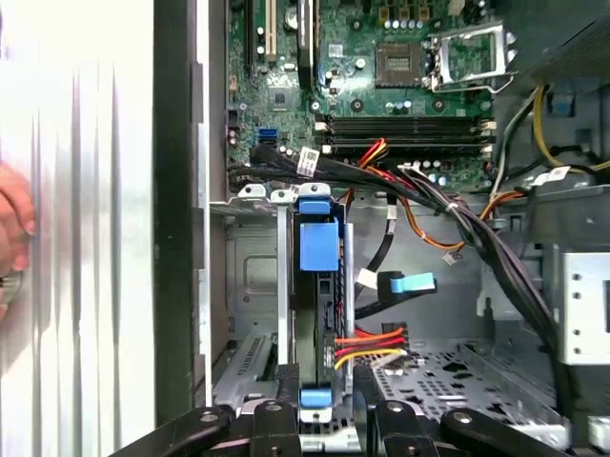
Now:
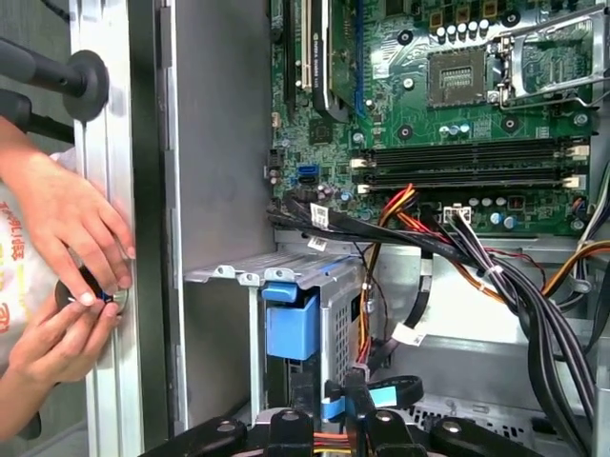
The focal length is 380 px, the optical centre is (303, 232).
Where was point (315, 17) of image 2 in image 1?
out of view
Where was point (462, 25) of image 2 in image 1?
[404, 22]
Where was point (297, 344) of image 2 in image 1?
[332, 255]
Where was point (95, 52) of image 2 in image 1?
out of view
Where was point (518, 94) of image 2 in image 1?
[444, 81]
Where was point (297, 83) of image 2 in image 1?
[260, 50]
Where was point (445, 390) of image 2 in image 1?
hidden
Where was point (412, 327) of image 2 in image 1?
[374, 270]
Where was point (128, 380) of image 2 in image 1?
[15, 390]
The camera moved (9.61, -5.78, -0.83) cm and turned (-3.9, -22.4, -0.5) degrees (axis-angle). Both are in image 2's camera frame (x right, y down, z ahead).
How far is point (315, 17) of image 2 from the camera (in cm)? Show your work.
Same point in image 1: out of view, so can't triangulate
Depth by eye ≈ 25.4 cm
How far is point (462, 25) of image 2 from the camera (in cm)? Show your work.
Same point in image 1: (404, 22)
Lens distortion: small
Without the rotation = (404, 22) rotated by (3.9, 22.4, 0.5) degrees = (606, -64)
Parallax in x = 606 − 462 = 144 px
Pixels from centre = 606 − 303 = 303 px
Depth = (focal length × move right − pixels from centre × move ahead) / parallax = (380 × 9.61 − 303 × (-0.83)) / 144 = (3651.8 − (-251.49)) / 144 = 3903.29 / 144 = 27.1 cm
